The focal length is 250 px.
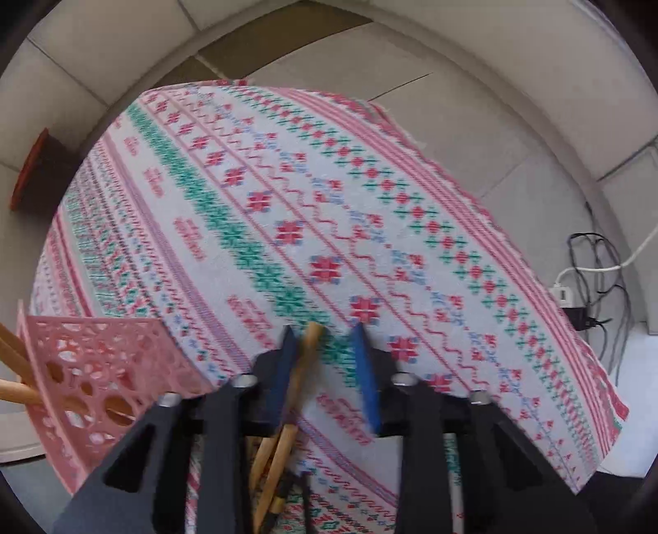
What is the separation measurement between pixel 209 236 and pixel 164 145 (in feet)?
0.343

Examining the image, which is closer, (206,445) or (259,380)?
(206,445)

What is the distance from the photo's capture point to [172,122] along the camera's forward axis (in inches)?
6.29

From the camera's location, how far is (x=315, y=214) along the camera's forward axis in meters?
0.130

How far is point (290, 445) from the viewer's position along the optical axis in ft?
0.360

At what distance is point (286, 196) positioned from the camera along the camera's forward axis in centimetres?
13.4

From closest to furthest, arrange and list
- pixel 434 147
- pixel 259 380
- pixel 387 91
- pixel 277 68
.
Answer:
1. pixel 259 380
2. pixel 434 147
3. pixel 387 91
4. pixel 277 68

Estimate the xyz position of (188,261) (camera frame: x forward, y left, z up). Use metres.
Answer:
(0.138, 0.082, 0.006)

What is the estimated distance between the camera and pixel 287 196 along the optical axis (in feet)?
0.441

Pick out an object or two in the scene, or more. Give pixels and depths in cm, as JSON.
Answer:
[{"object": "loose chopsticks", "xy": [284, 444], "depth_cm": 10.9}, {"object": "bench", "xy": [267, 206], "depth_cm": 13.5}]

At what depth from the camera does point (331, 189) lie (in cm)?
13.1

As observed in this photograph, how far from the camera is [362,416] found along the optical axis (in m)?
0.112

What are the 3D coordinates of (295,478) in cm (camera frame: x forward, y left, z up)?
(11.0, 1.7, -12.0)

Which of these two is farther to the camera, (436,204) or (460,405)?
(436,204)

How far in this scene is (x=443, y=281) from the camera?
0.381 ft

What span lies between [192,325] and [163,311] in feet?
0.084

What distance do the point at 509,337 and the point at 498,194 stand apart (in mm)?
388

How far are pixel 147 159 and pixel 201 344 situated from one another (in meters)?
0.157
